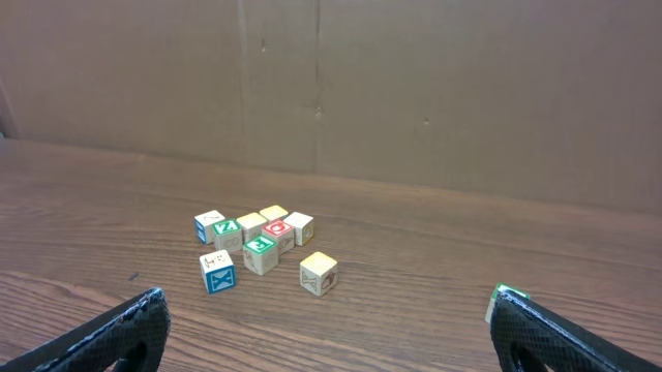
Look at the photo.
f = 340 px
What advance is still needed to bring the fingertips level with the cream hammer-picture cube near (261,251)? A rough figure will do. About 24 cm along the axis.
Tell me whether the jaws would still fall short of the pale picture block near (318,277) once pushed 8.6 cm along their axis. yes
How far must the arm move sideways so the gripper is aligned with the pale picture block near (318,277)? A rough figure will do. Around 1 cm to the left.
